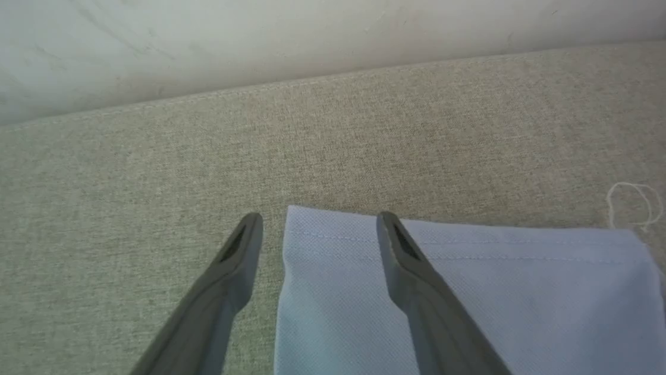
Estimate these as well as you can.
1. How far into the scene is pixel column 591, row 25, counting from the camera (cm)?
25.5 cm.
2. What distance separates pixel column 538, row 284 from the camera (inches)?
4.8 in.
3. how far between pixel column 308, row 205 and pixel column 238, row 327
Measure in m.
0.060 m.
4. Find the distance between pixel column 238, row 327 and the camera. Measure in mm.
124 mm.
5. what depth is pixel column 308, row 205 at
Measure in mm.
140 mm.
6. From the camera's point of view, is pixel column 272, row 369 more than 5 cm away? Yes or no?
Yes.
